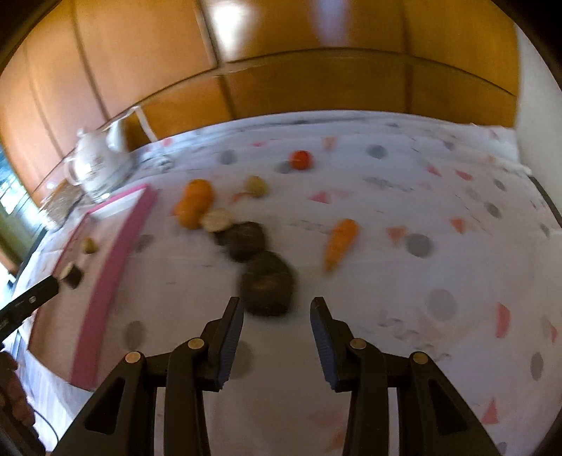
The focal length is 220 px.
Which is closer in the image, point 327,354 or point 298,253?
point 327,354

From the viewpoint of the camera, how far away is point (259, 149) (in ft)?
1.00

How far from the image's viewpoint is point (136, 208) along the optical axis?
0.25 meters

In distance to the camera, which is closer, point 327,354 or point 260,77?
point 327,354

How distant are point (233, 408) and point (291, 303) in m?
0.09

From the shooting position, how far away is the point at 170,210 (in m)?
0.27

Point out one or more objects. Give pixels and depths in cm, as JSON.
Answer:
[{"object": "dark avocado", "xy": [267, 283], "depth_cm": 15.0}]

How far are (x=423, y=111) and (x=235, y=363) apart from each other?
550 millimetres

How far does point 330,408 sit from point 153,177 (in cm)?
40.4

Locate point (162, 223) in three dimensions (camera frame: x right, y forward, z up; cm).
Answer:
(-14.9, 25.4, 2.6)

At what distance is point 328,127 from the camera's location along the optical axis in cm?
35.4

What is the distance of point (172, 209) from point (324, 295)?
22.8cm

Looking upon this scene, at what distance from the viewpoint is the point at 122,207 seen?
0.31 meters

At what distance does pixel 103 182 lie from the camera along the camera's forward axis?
37.1 cm

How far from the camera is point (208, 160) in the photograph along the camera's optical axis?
327mm

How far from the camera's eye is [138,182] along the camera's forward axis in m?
0.34

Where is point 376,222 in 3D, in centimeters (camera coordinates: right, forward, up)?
(10.1, 20.1, 2.2)

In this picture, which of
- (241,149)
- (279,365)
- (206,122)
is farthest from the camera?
(206,122)
